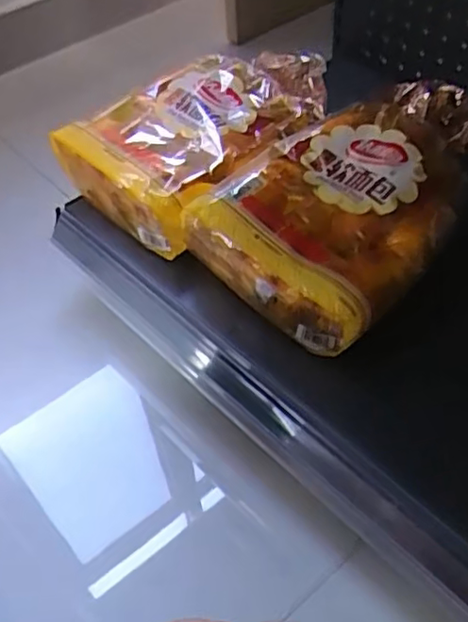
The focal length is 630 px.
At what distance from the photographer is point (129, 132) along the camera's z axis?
0.610m

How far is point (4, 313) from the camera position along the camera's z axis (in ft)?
2.749

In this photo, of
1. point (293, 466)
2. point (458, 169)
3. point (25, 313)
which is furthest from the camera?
point (25, 313)

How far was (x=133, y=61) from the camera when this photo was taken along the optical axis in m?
1.102

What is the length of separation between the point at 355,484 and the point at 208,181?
0.296 metres

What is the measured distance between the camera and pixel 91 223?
0.624 meters

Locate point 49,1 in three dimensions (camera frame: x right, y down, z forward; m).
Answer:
(-0.279, -0.468, 0.959)

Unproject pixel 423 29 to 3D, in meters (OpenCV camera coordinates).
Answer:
(0.207, -0.308, 0.699)

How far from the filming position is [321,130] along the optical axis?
556mm

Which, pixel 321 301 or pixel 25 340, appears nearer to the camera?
pixel 321 301

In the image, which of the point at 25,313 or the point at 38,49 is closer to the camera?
the point at 25,313

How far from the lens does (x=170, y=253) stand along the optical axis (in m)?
0.574

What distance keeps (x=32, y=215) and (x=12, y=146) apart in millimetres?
123

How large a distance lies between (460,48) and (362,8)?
11.6cm

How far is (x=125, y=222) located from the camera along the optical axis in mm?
596

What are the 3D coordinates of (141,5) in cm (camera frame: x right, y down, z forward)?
(-15.5, -51.1, 106.3)

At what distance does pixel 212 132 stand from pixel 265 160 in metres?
0.070

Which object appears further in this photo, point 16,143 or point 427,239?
point 16,143

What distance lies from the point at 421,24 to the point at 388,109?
0.201 metres

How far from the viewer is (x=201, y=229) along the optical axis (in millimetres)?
521

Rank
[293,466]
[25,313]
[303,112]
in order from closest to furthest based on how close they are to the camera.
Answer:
[293,466]
[303,112]
[25,313]

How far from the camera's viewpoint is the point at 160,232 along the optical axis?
1.838ft

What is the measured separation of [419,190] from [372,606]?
12.92 inches
